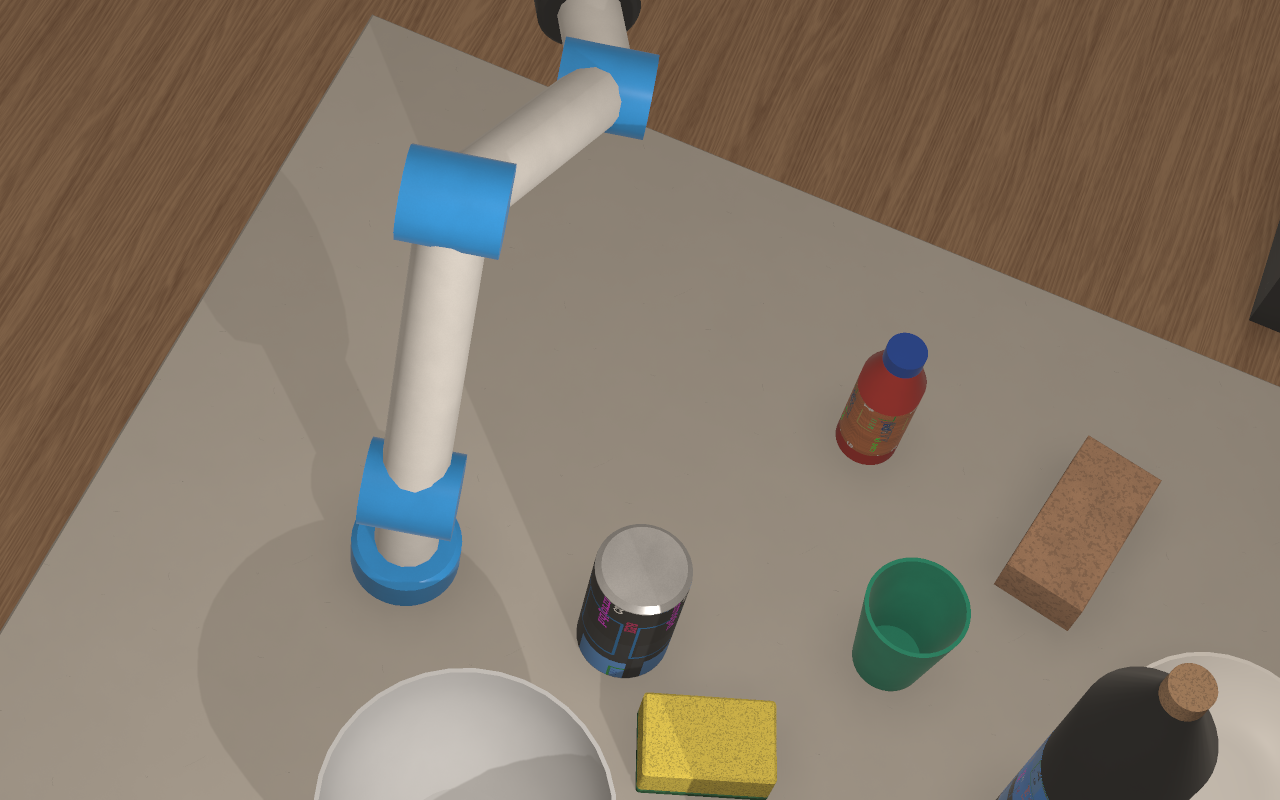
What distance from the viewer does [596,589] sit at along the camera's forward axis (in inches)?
59.00

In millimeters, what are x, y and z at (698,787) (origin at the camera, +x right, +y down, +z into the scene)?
(40, 264, 1536)

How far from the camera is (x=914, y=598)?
159.6cm

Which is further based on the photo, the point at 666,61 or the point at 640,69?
the point at 666,61

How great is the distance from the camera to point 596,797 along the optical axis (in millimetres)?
1488

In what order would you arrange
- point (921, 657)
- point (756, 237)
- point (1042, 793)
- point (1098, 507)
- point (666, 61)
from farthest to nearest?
point (666, 61)
point (756, 237)
point (1098, 507)
point (921, 657)
point (1042, 793)

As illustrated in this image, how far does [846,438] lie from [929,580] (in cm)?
15.3

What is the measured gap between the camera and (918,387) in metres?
1.613

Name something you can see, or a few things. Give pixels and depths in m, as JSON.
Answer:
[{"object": "bottle", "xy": [883, 400], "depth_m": 1.614}, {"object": "sponge", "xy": [706, 746], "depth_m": 1.531}]

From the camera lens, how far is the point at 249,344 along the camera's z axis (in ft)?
5.494

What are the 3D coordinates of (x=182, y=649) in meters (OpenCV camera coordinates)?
(-0.315, 0.172, 1.555)

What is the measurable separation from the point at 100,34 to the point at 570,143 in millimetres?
1358

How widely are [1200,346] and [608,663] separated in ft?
4.223

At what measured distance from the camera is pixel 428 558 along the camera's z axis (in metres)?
1.570

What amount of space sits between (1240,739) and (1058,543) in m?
0.190

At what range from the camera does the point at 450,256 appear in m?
1.358

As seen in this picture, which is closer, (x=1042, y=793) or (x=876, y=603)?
(x=1042, y=793)

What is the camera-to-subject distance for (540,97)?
4.759 feet
